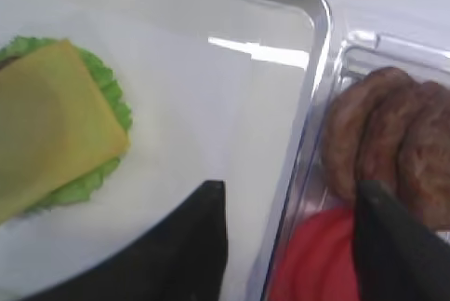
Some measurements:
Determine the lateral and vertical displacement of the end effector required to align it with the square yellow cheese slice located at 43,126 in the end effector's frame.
left: 14.6cm; down: 3.5cm
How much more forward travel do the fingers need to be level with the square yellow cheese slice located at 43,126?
about 14.8cm
